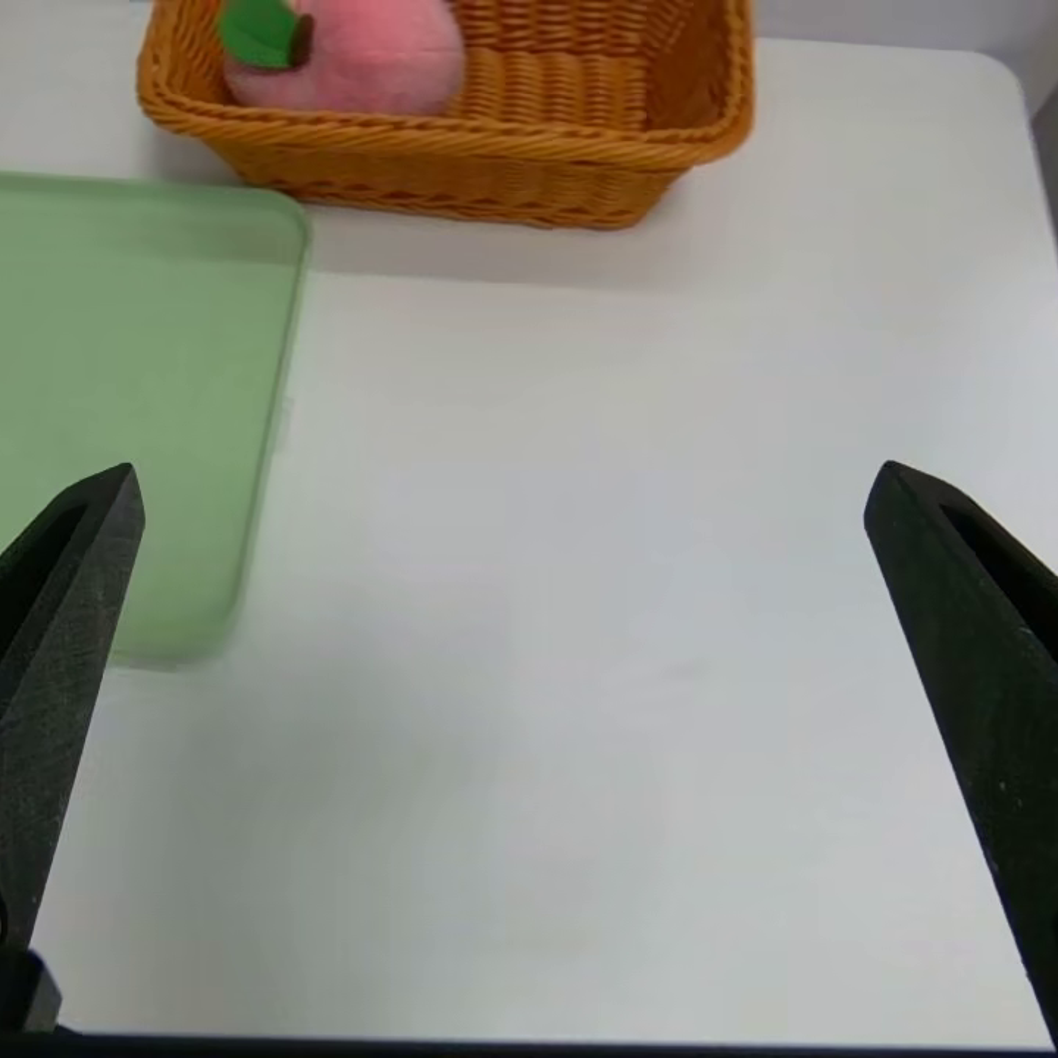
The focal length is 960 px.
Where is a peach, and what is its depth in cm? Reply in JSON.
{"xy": [354, 52], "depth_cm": 42.5}
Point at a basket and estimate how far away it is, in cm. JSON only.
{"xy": [588, 146], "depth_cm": 42.6}
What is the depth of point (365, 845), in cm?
38.7
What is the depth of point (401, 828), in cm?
39.0
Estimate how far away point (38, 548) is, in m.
0.098
